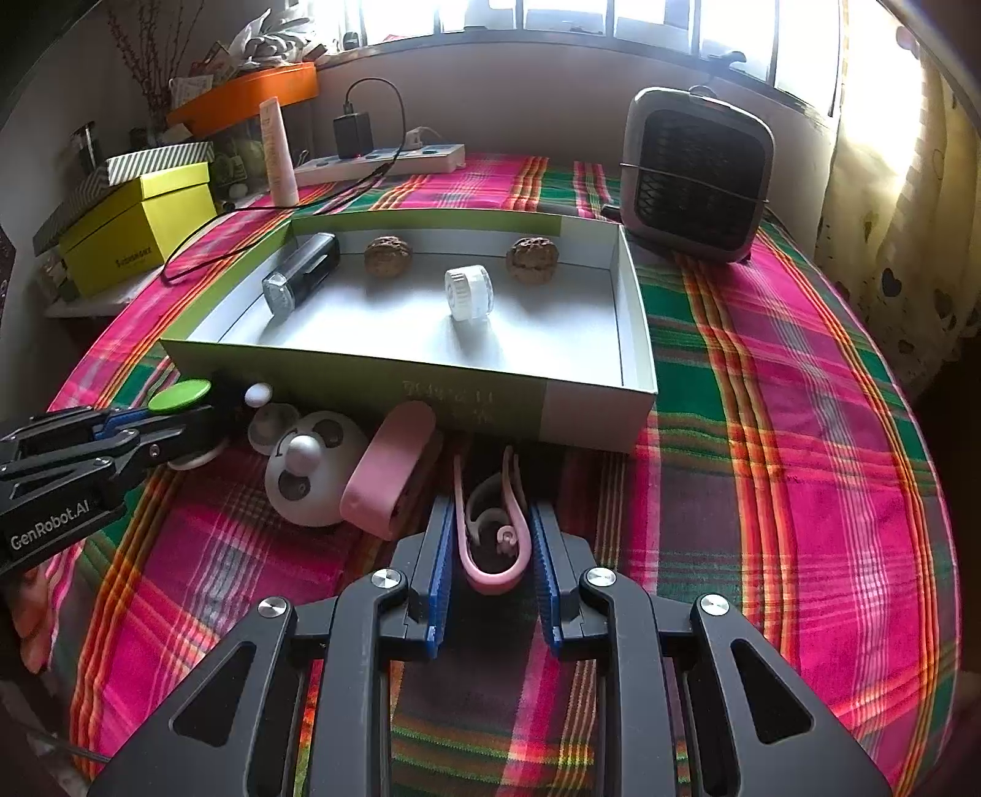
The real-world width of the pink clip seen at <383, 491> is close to 2.2 centimeters.
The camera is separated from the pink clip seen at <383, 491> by 11.2 centimeters.
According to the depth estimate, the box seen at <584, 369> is 17.1 centimeters from the camera.
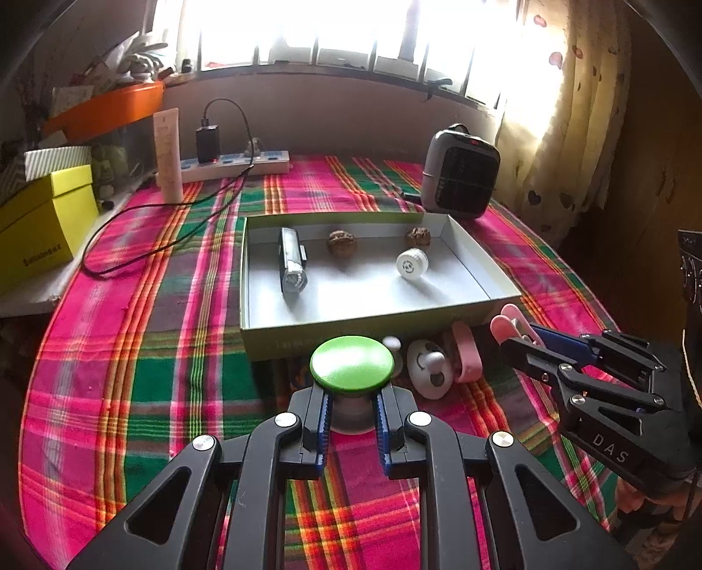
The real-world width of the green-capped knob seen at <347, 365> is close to 3.3 centimeters.
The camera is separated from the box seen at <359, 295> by 23.8 centimeters.
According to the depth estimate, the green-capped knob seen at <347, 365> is 10.3 centimeters from the camera.
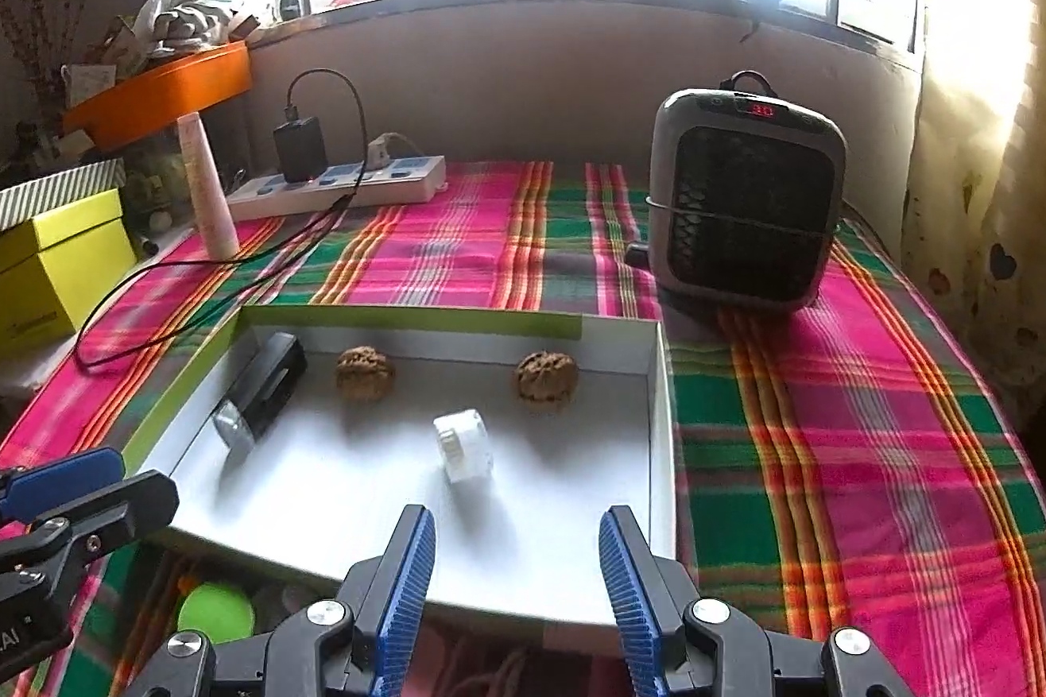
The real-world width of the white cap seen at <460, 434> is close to 2.0 centimeters.
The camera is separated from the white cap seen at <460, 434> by 19.2 centimeters.
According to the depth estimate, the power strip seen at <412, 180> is 42.3 centimeters from the camera.
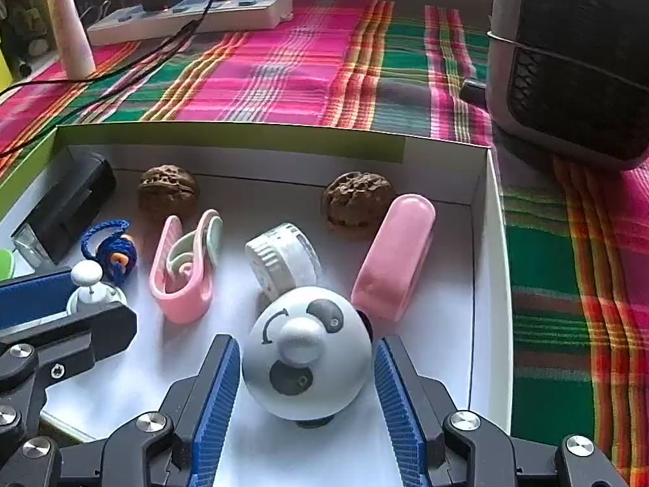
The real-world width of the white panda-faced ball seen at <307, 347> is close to 3.9 centimeters.
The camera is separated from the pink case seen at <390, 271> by 13.3 centimeters.
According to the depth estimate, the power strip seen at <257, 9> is 34.0 centimeters from the camera.
